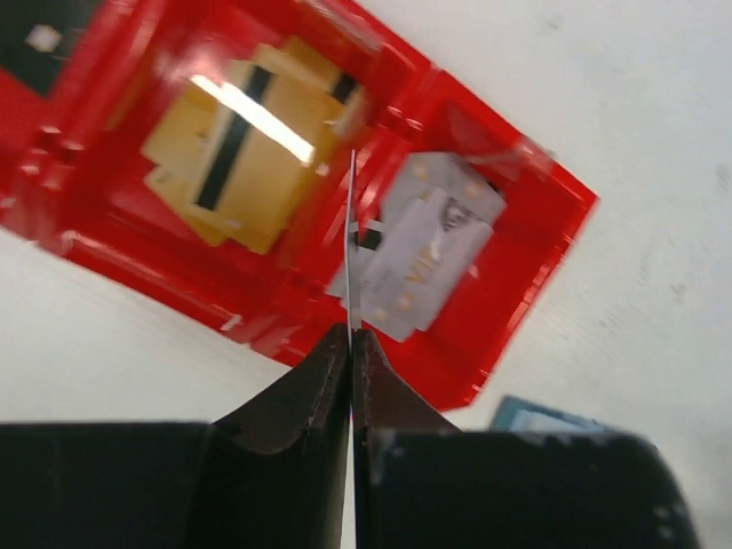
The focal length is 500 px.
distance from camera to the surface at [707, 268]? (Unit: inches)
16.0 inches
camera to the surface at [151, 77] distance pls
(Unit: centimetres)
23.4 centimetres
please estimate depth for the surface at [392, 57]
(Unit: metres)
0.233 metres
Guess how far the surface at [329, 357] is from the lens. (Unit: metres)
0.112 metres
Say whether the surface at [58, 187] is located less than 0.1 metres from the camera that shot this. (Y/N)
N
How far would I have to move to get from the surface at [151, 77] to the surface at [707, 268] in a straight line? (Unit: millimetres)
432 millimetres
